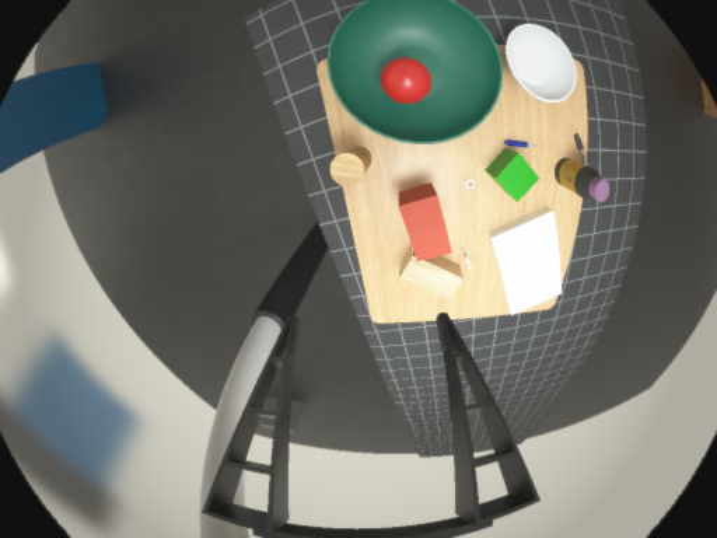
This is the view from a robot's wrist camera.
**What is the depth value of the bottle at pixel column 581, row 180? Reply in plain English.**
207 mm or so.

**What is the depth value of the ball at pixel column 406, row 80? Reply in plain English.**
200 mm or so.

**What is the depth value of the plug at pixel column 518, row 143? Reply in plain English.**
254 mm or so.

